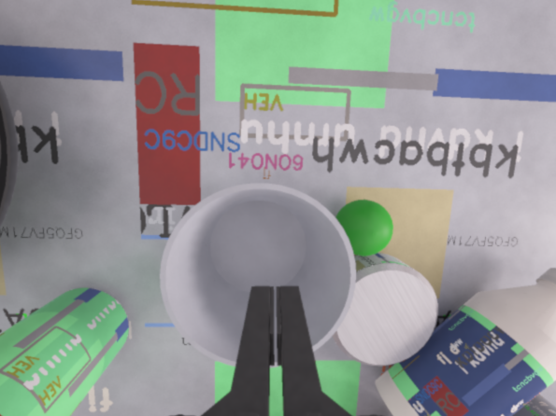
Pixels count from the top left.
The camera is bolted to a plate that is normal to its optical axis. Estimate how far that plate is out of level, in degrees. 9 deg
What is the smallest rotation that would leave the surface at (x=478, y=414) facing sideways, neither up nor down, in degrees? 79 deg
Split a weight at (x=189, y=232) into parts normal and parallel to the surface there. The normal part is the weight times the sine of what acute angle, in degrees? 10 deg
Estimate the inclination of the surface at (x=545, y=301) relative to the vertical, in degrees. 30 deg
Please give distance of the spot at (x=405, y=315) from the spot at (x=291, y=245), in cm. 10cm
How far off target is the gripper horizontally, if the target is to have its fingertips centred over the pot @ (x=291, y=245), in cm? 1cm
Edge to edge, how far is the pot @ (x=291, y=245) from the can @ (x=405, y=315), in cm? 2cm
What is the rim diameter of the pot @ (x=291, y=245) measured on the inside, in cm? 10cm
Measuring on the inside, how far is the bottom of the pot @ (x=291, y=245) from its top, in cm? 7cm
